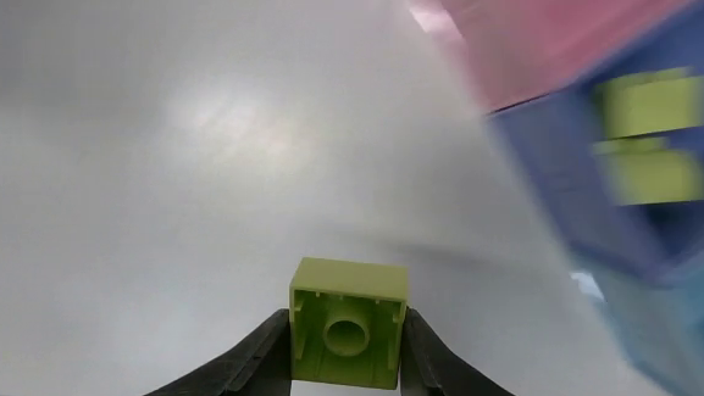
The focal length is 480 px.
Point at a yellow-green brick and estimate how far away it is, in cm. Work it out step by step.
Position in the image: (347, 305)
Edge pixels: (340, 383), (352, 263)
Size in pixels = sqrt((352 - 340)**2 + (383 - 263)**2) = 121 px
Actual size ~ 3.5 cm
Distance = focal length * actual size / size in pixels = 480 * 3.5 / 121 = 13.9 cm
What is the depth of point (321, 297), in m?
0.13
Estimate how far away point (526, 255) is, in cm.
23.0
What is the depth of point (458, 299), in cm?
23.3
